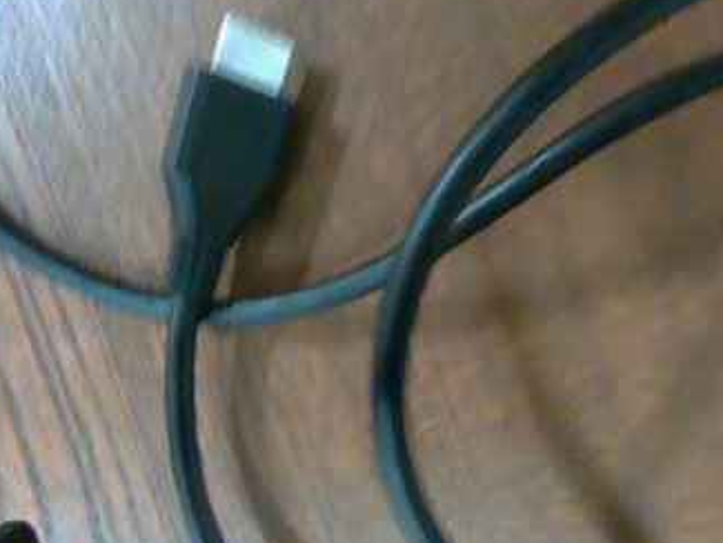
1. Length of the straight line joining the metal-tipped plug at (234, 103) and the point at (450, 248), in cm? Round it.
5 cm
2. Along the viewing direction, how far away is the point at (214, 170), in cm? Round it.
14 cm
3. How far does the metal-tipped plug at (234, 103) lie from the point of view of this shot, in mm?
136 mm
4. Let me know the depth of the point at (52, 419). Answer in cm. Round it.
16 cm
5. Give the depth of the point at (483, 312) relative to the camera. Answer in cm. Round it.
14 cm
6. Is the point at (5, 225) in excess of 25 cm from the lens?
no
